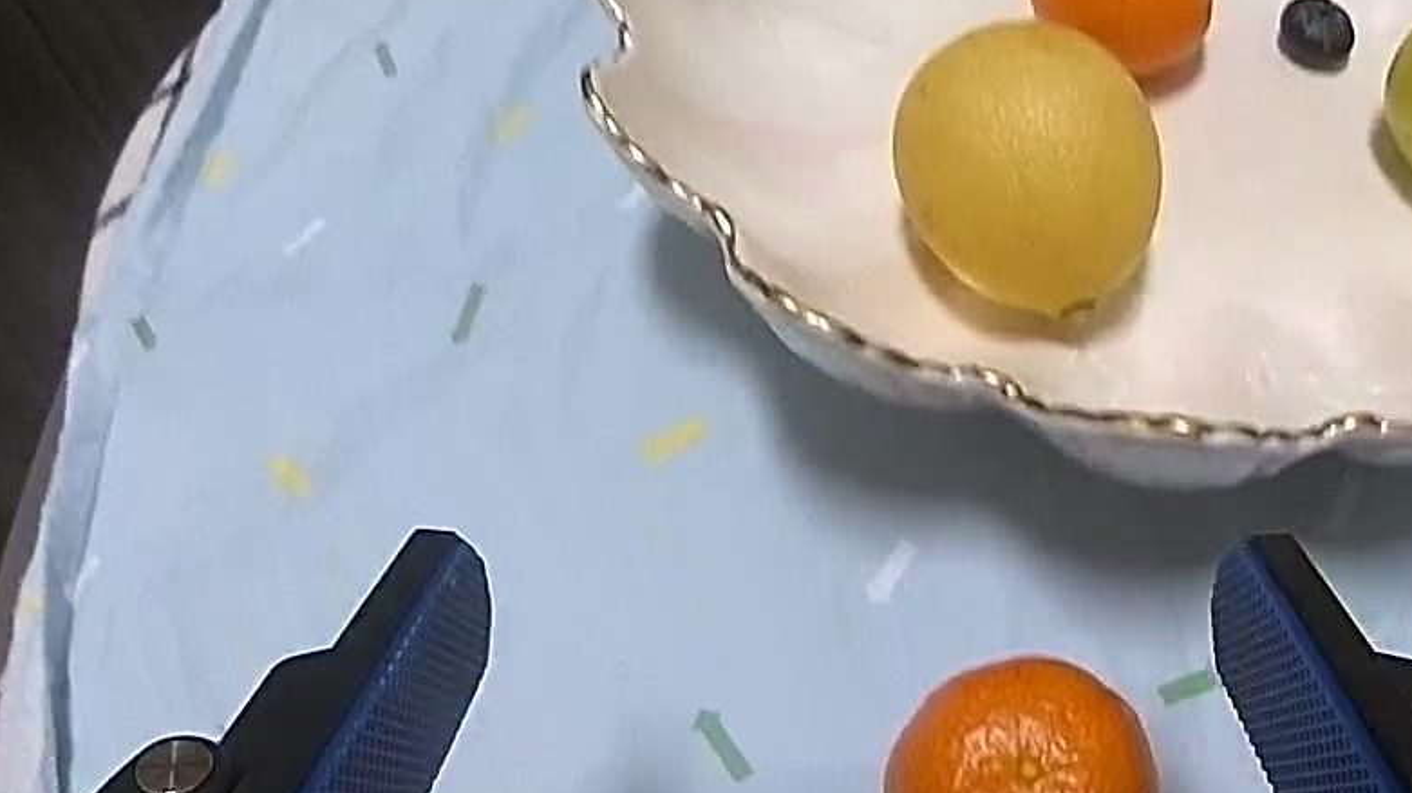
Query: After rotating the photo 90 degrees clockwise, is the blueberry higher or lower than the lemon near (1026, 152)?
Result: lower
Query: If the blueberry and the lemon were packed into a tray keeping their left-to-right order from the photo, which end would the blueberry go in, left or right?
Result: right
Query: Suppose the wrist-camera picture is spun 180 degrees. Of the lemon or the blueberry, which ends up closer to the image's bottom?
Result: the blueberry
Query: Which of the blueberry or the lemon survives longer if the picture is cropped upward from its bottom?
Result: the blueberry
